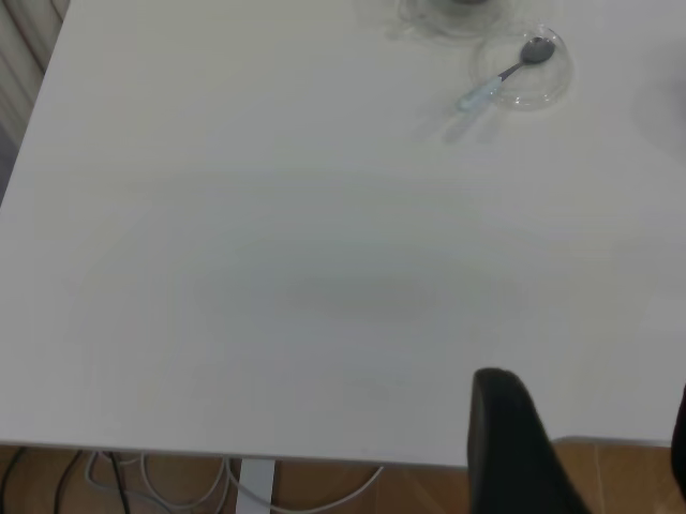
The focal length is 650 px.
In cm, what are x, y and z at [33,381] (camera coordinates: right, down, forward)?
(-23.0, 8.5, 48.2)

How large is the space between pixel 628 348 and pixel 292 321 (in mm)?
248

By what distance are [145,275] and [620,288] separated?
36.5 cm

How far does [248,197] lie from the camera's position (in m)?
0.543

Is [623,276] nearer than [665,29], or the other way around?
[623,276]

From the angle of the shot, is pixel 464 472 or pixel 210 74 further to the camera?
pixel 210 74

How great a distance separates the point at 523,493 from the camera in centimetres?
8.6

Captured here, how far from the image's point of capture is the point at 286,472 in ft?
4.265

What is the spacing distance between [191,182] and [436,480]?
0.934 m

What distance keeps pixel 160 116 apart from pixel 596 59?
1.278ft

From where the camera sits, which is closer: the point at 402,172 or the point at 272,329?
the point at 272,329

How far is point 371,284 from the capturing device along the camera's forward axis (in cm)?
50.8

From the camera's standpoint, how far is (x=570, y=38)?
60.3 centimetres

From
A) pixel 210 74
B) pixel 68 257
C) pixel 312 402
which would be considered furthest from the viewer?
pixel 210 74

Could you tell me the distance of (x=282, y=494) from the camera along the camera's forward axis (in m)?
1.284

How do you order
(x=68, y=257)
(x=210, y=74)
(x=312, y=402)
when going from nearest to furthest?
(x=312, y=402) < (x=68, y=257) < (x=210, y=74)

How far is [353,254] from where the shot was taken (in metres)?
0.519

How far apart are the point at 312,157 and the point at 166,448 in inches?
10.15

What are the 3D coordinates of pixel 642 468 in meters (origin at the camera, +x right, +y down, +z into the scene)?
(0.550, 0.385, 1.249)

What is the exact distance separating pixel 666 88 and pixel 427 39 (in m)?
0.213

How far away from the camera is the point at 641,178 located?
1.770 feet

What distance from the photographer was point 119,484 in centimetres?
132.0

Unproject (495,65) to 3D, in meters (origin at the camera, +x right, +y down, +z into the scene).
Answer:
(0.130, -0.179, 0.592)
